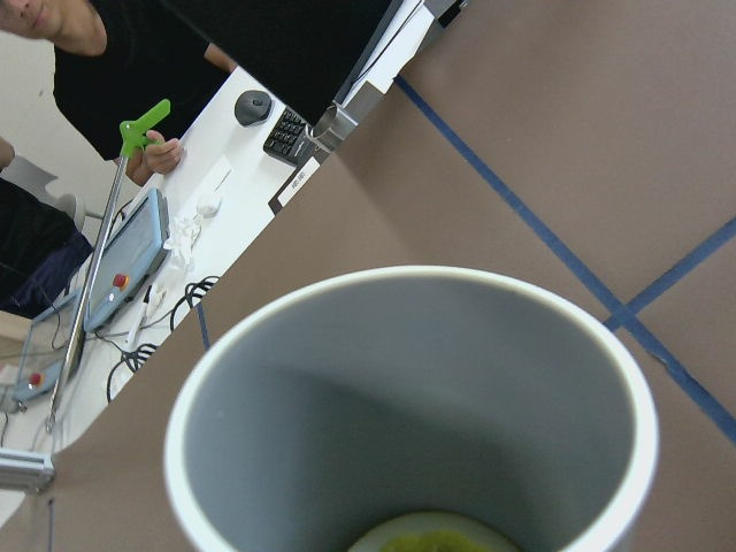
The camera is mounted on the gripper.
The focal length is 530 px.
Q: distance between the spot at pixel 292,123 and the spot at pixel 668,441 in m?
0.734 metres.
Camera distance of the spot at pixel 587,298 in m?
0.379 metres.
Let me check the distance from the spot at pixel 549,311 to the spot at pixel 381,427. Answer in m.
0.059 metres.
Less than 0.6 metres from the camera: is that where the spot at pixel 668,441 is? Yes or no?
Yes.
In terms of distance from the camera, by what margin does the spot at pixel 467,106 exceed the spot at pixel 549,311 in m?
0.397 metres.
